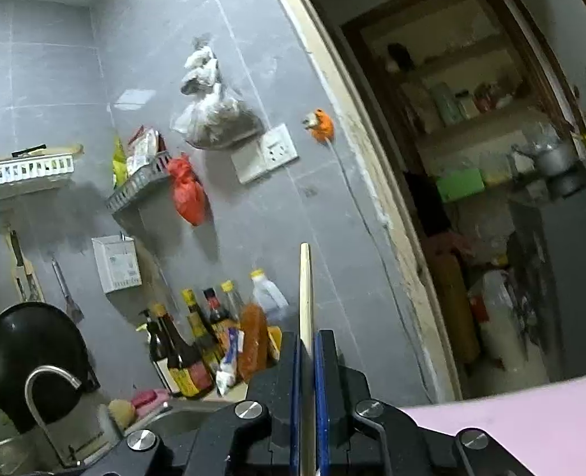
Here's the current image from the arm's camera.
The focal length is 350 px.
Roughly how far is the surface at (77, 385) from the surface at (470, 226) in the actual scene? Round it. Answer in a sentence. From the surface at (77, 385) to the surface at (470, 226) it is 1.88m.
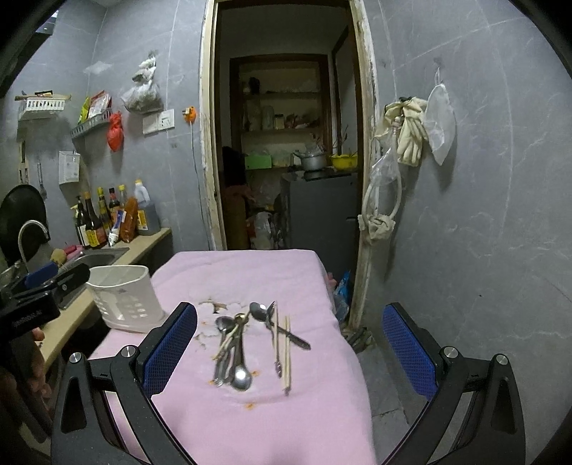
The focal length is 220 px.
Roughly how far is the surface at (294, 64) from the surface at (435, 211) in the actual scene? Round it. Answer in a sentence. From the surface at (294, 64) to the surface at (435, 211) it is 2.03m.
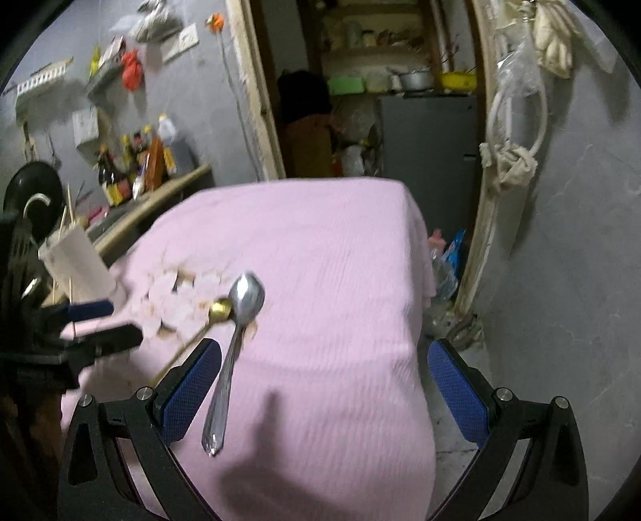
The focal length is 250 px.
Roughly how far is the surface at (238, 421) from the surface at (237, 368) in the actual scene? Round it. Answer in a sentence. From the surface at (238, 421) to the surface at (237, 368) it is 0.04m.
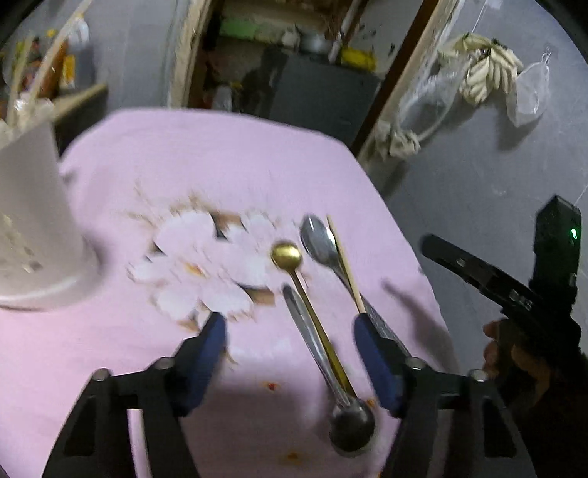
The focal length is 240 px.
Roughly how far is the surface at (437, 337) from the surface at (196, 220) in the actual scene? Round it. Answer in a sentence. From the surface at (437, 337) to the surface at (196, 220) it is 0.26m.
